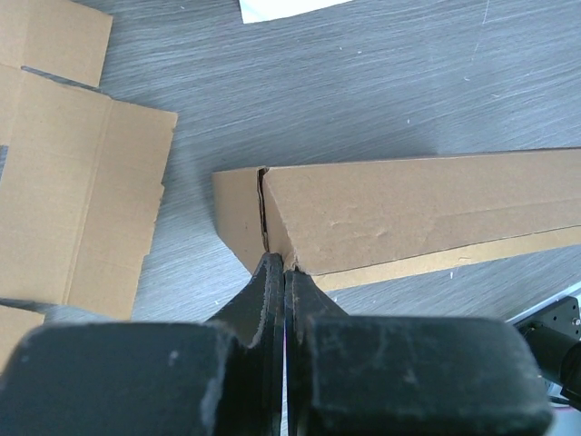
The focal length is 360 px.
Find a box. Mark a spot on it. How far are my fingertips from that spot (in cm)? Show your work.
Where the fingertips would meet: pixel (283, 263), depth ~ 14.9 cm
Box: pixel (82, 190), depth ~ 29.2 cm
Forward = object depth - fingertip depth = 29.2 - 14.9 = 14.3 cm
Right of the fingertips ~ -16.9 cm
Down from the fingertips ~ -4.3 cm
Total distance = sqrt(forward**2 + right**2 + down**2) = sqrt(14.3**2 + (-16.9)**2 + (-4.3)**2) = 22.6 cm
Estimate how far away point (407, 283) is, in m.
0.415
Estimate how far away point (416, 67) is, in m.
0.387
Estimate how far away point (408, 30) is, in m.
0.379
